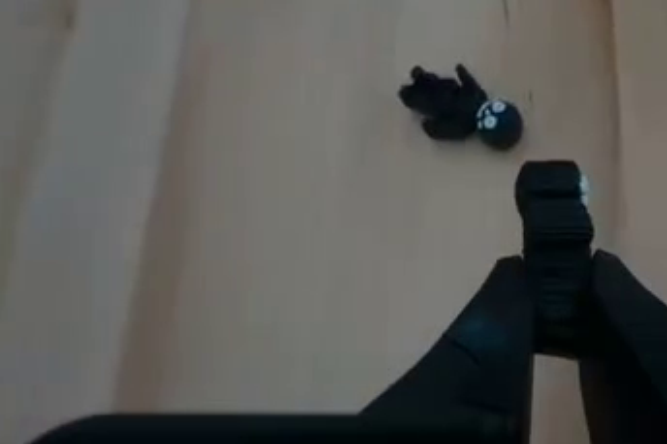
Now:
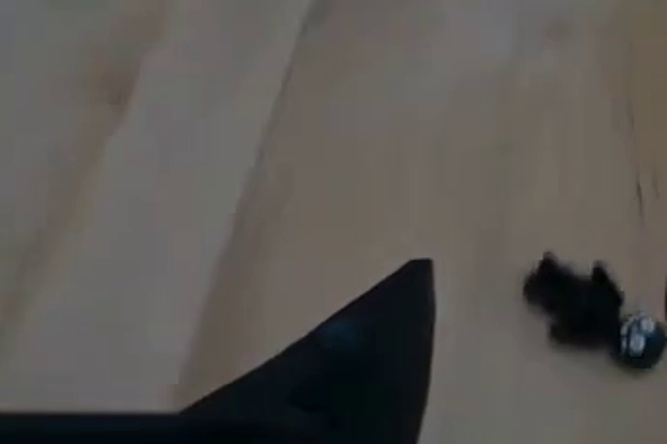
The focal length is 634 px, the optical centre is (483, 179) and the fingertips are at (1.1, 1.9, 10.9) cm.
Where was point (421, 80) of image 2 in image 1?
out of view
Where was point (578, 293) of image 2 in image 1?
[444, 93]
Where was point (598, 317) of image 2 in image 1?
[460, 107]
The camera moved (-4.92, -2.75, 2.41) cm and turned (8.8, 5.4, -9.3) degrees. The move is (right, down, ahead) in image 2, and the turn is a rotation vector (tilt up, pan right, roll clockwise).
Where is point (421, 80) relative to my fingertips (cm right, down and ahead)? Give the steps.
Same point in image 1: out of view, so can't triangulate
Depth by eye ≈ 19.4 cm
Right of the camera = (x - centre x) * depth / focal length = (421 - 483) * 19.4 / 634 = -1.9 cm
Down from the camera = (y - centre y) * depth / focal length = (80 - 179) * 19.4 / 634 = -3.0 cm
From the fingertips = (right, down, depth) - fingertips = (-1.9, -3.0, 19.4) - (1.1, 1.9, 10.9) = (-3.0, -4.9, 8.5) cm
Is that point where the fingertips would close? no
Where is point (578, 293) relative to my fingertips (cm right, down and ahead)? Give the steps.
Same point in image 1: (444, 93)
Lens distortion: small
Corrected for the turn = (444, 93) rotated by (-8.8, -5.4, 9.3) degrees = (391, 180)
Disparity in x = 391 - 578 = -187 px
Pixels from centre = 391 - 483 = -92 px
Depth = (focal length * move right - pixels from centre * move ahead) / disparity = (634 * (-4.92) - (-92) * 2.41) / (-187) = (-3119.28 - (-221.72)) / (-187) = -2897.56 / (-187) = 15.5 cm
Right of the camera = (x - centre x) * depth / focal length = (578 - 483) * 15.5 / 634 = 2.3 cm
Down from the camera = (y - centre y) * depth / focal length = (293 - 179) * 15.5 / 634 = 2.8 cm
From the fingertips = (right, down, depth) - fingertips = (2.3, 2.8, 15.5) - (1.1, 1.9, 10.9) = (1.2, 0.9, 4.6) cm
Is that point where the fingertips would close? no
